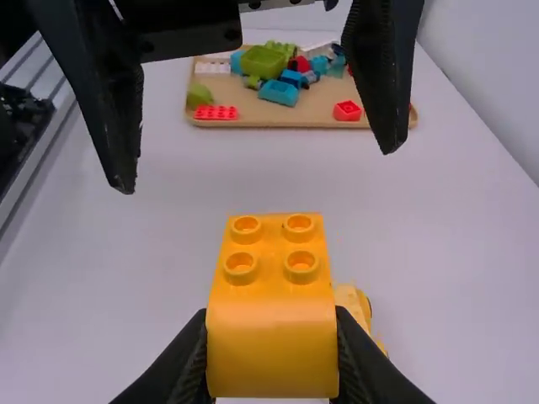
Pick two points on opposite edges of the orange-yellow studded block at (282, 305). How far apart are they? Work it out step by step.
Real size ~ 3.1 cm
Edges: (208, 305), (334, 305)
Size in pixels = 334 - 208 = 126 px
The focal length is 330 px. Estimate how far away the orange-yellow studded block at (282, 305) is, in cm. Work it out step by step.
Distance = focal length * real size / size in pixels = 330 * 3.1 / 126 = 8.1 cm
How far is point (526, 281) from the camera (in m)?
0.357
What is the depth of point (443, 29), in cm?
69.9
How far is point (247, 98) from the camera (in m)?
0.551
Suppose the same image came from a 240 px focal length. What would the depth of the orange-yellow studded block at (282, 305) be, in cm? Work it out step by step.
Distance = focal length * real size / size in pixels = 240 * 3.1 / 126 = 5.9 cm
